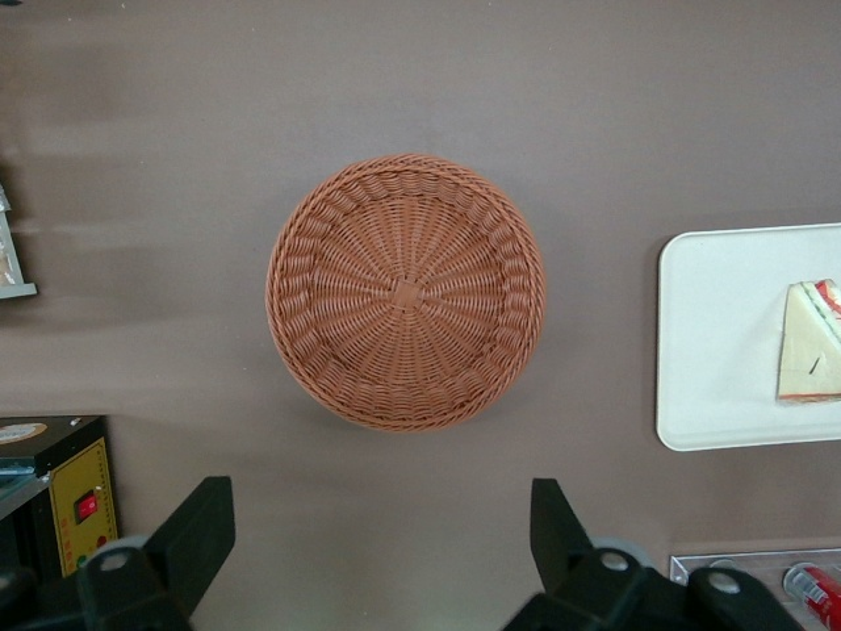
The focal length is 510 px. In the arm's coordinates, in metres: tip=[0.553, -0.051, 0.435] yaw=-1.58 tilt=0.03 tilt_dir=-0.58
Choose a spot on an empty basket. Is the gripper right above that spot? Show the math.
Empty basket: at (405, 293)
Spot straight below the gripper: (405, 316)
Offset right in the picture ≈ 0.000 m
Offset up in the picture ≈ 0.026 m
Picture right, in the arm's axes = (cos(yaw), sin(yaw)) = (cos(-1.58), sin(-1.58)) = (-0.009, -1.000)
Picture up, in the arm's axes = (-sin(yaw), cos(yaw)) = (1.000, -0.009)
Move = offset right × picture right + offset up × picture up = 0.000 × (-0.009, -1.000) + 0.026 × (1.000, -0.009) = (0.026, 0.000) m
Target = tip + move = (0.553, -0.051) + (0.026, 0.000) = (0.579, -0.051) m
Distance to move = √(0.026² + 0.000²) = 0.026 m
Lined up (within 0.02 m)? 0.026 ≥ 0.02, so no
